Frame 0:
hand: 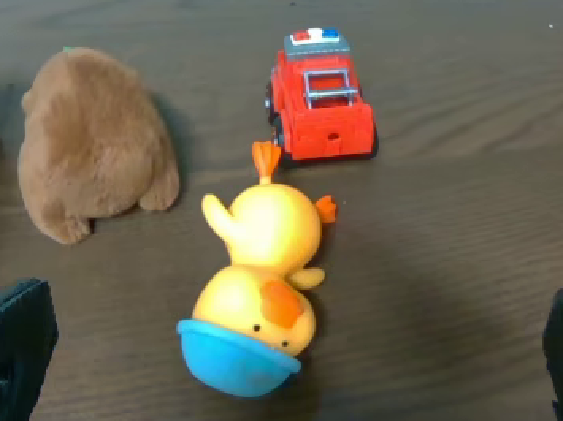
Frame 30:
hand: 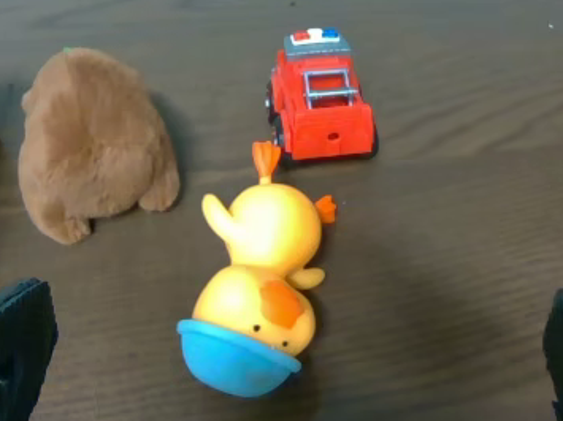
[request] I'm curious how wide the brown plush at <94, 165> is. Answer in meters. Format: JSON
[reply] {"result_m": 0.079}
